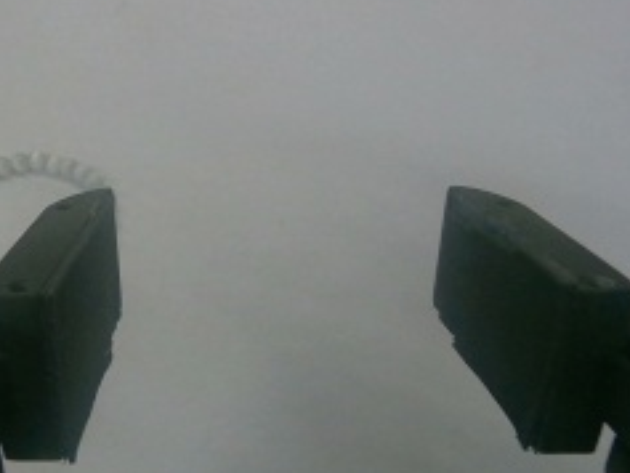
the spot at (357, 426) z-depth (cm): 14.5
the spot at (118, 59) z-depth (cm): 20.4
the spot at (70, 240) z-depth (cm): 8.1
